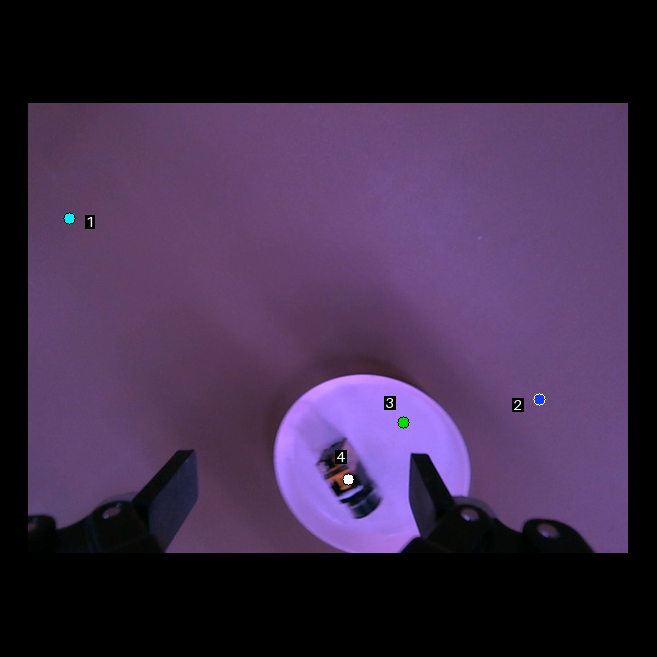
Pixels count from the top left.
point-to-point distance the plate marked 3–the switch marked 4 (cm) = 7.4
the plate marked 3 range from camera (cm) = 34.5
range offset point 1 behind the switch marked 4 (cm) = 6.2
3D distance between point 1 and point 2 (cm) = 51.6
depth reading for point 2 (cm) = 32.2
